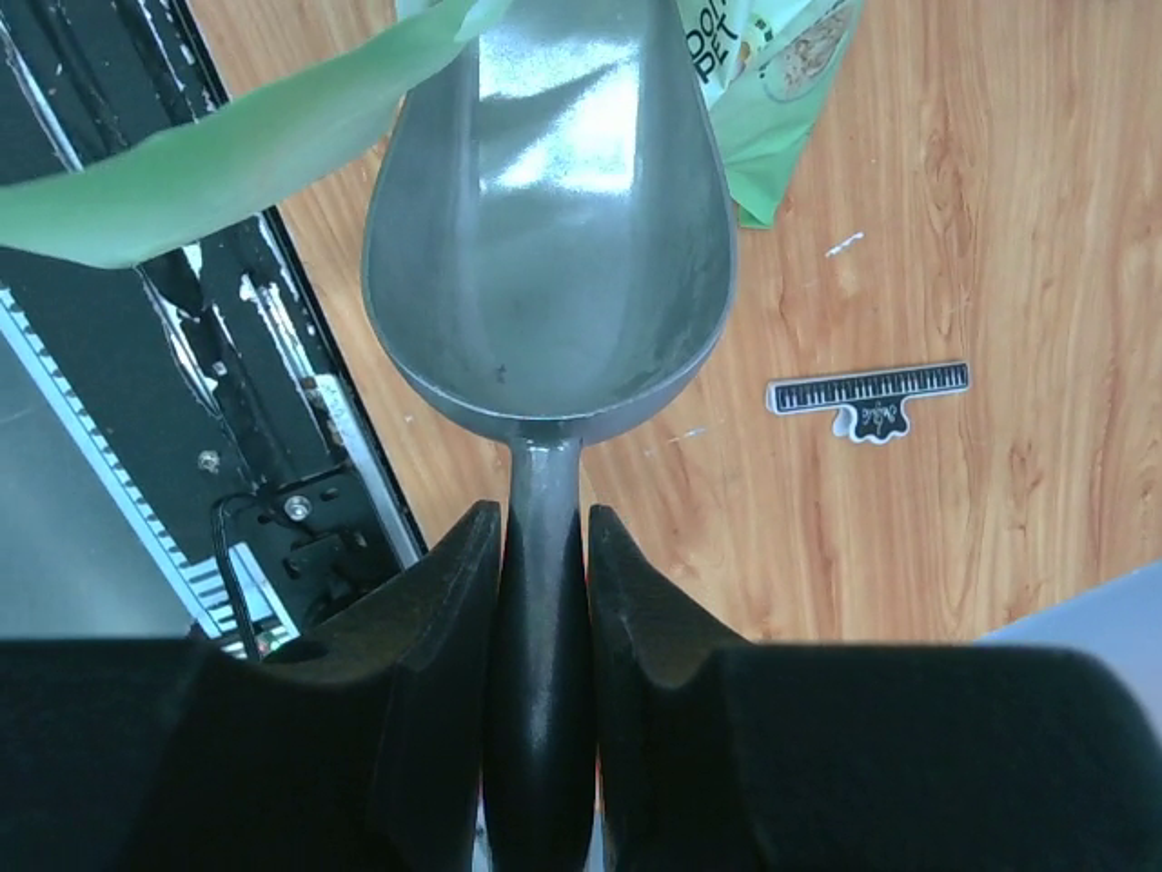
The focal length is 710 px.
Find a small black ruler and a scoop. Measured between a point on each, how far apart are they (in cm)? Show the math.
Small black ruler: pixel (868, 400), depth ≈ 45.3 cm
Scoop: pixel (551, 255), depth ≈ 17.8 cm
Offset in the image plane ≈ 19.6 cm
Depth offset = 45.3 - 17.8 = 27.5 cm
Total distance = sqrt(offset in the image plane^2 + depth offset^2) = sqrt(19.6^2 + 27.5^2) = 33.8 cm
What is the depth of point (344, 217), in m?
0.342
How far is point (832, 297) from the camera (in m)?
0.431
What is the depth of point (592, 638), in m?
0.116
